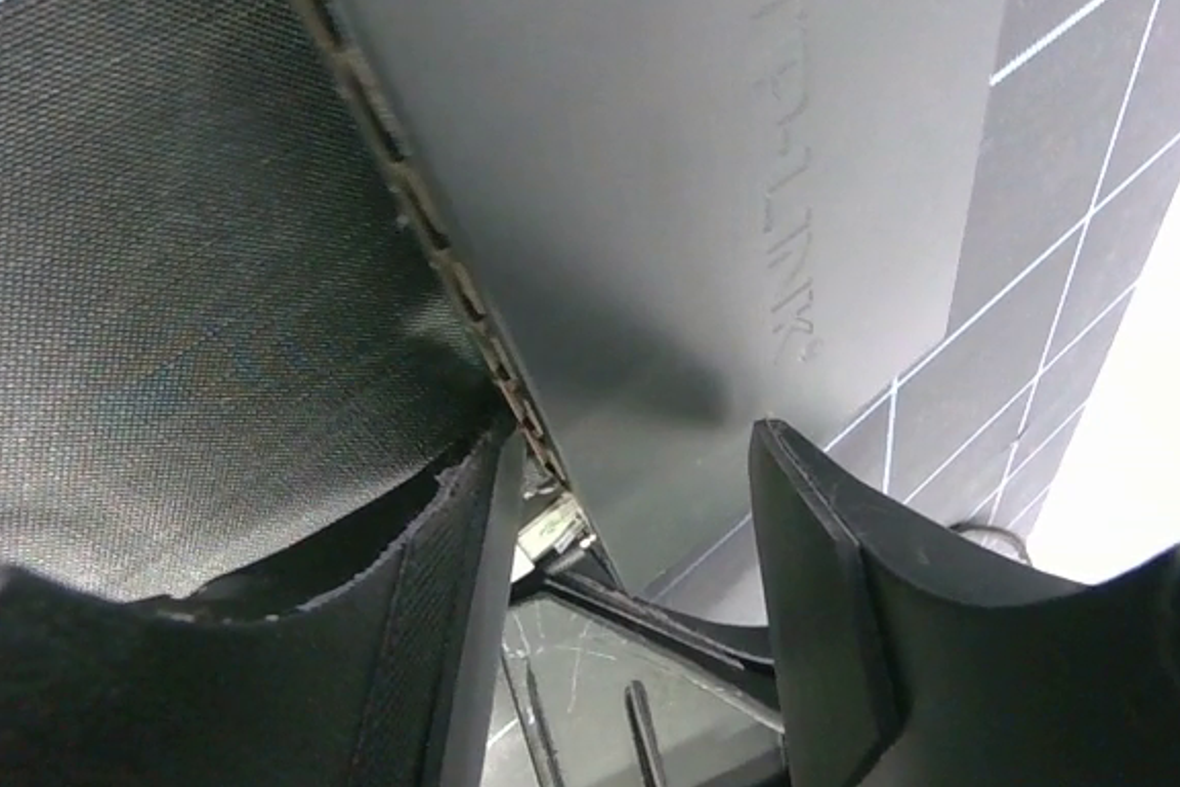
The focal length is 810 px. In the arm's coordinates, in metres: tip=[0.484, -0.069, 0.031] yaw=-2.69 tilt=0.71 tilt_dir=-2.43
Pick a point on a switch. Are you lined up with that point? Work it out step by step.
Switch: at (670, 152)
Spot straight below the gripper: (633, 438)
Gap right in the picture ≈ -0.001 m
Gap up in the picture ≈ 0.062 m
Picture right, in the arm's axes = (cos(yaw), sin(yaw)) = (cos(-2.69), sin(-2.69)) = (-0.900, -0.436)
Picture up, in the arm's axes = (-sin(yaw), cos(yaw)) = (0.436, -0.900)
Move = gap right × picture right + gap up × picture up = -0.001 × (-0.900, -0.436) + 0.062 × (0.436, -0.900) = (0.028, -0.055) m
New position = tip + move = (0.484, -0.069) + (0.028, -0.055) = (0.512, -0.124) m
Distance to move = √(0.028² + (-0.055)²) = 0.062 m
Lined up (within 0.02 m)? 0.062 ≥ 0.02, so no
